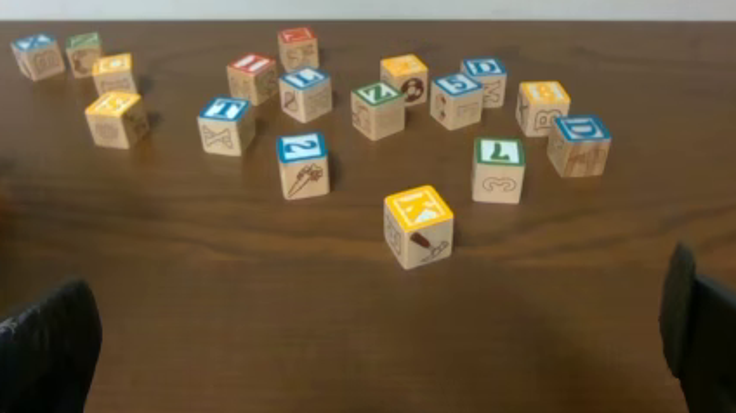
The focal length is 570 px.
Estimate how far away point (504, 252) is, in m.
0.33
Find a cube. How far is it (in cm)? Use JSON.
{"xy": [417, 212], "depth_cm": 31.0}
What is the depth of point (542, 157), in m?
0.40
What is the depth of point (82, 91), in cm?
49.1
